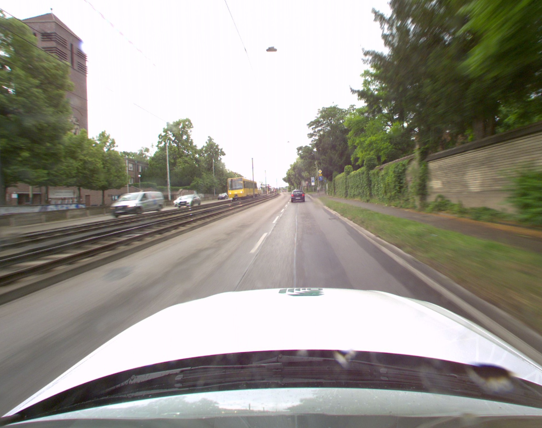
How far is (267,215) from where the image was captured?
16687 millimetres

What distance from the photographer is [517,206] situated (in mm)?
6803

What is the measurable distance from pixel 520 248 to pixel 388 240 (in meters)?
2.66

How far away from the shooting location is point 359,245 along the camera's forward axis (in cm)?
708

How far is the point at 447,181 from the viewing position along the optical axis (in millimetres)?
10427

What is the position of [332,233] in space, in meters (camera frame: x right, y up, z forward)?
(2.13, -0.66, 9.17)

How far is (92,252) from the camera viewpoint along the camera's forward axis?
752cm

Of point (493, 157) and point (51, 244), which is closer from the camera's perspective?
point (493, 157)

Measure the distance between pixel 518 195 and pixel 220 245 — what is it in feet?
26.9

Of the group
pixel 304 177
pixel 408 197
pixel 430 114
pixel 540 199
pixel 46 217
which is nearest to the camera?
pixel 540 199

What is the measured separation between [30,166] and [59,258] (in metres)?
23.8

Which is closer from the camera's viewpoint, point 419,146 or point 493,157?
point 493,157

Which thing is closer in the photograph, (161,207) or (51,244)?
(51,244)

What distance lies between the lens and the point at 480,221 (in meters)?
8.02

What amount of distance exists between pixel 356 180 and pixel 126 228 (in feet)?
61.8

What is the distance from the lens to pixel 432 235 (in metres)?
6.48

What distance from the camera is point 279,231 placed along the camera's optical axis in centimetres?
1037

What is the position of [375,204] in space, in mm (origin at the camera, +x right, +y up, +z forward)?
(7259, 624, 17999)

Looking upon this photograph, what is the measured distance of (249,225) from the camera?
12.5 meters

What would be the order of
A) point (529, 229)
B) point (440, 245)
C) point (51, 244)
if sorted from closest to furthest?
point (440, 245)
point (529, 229)
point (51, 244)

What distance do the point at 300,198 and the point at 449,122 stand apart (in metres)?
22.6

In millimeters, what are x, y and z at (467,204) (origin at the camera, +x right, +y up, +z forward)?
(7239, 326, 9242)

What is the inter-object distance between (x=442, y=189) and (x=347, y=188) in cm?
1755
